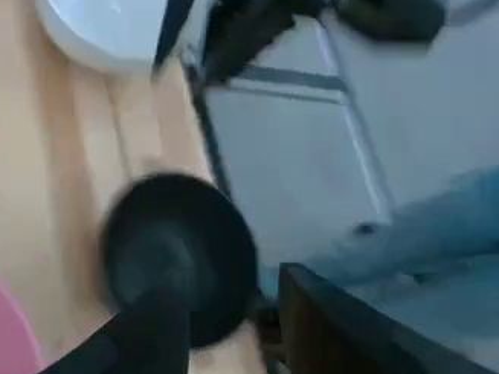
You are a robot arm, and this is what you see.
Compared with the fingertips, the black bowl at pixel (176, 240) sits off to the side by 2.1cm left.
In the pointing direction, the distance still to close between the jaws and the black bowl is 32.4cm.
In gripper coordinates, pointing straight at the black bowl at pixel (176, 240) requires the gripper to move down.
